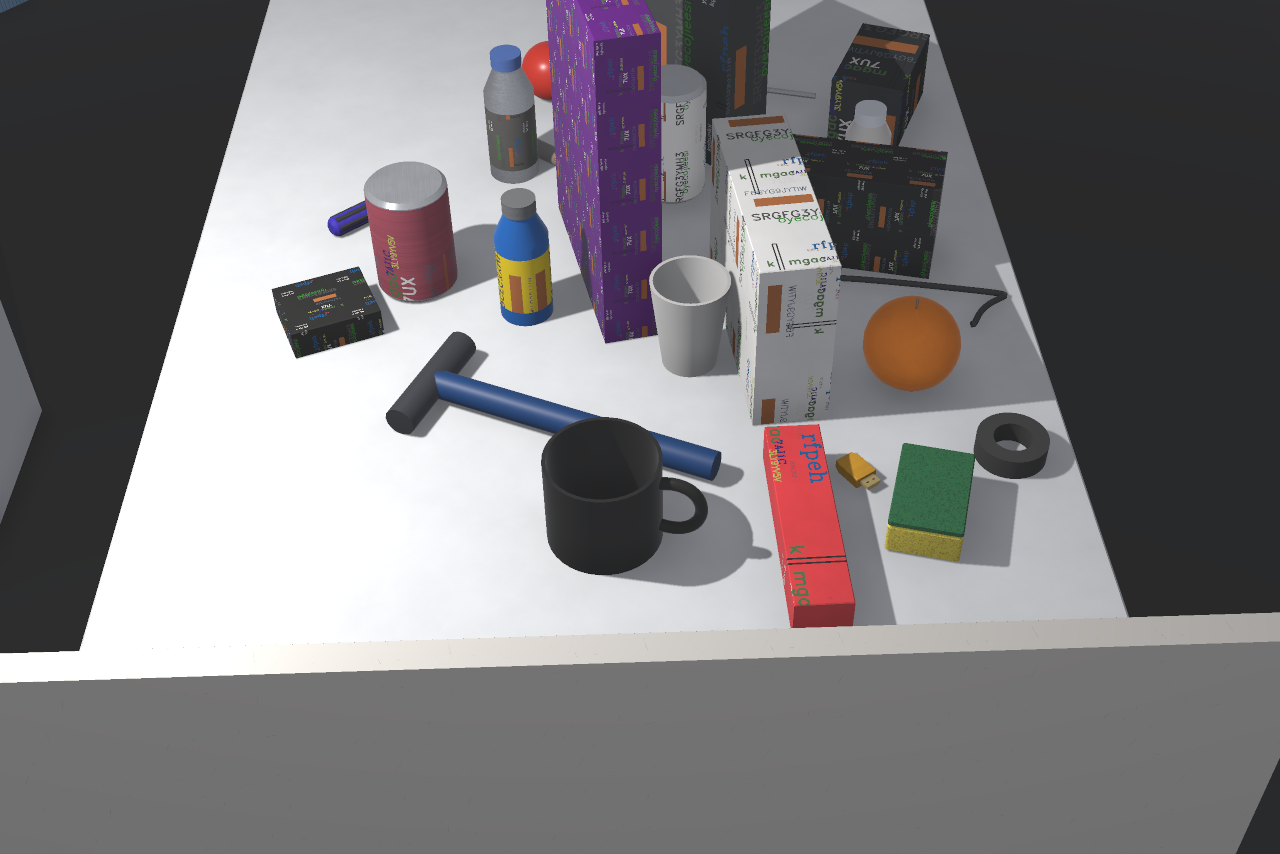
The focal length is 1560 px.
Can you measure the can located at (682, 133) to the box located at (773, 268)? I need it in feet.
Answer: 1.1
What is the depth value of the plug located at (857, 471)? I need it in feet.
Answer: 4.1
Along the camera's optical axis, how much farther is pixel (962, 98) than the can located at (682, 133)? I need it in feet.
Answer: 6.4
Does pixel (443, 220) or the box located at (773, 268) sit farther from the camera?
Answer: pixel (443, 220)
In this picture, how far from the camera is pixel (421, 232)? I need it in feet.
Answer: 4.5
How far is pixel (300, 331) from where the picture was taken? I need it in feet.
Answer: 4.5
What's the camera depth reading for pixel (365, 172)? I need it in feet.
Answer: 5.2
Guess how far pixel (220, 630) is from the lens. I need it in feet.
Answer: 3.8
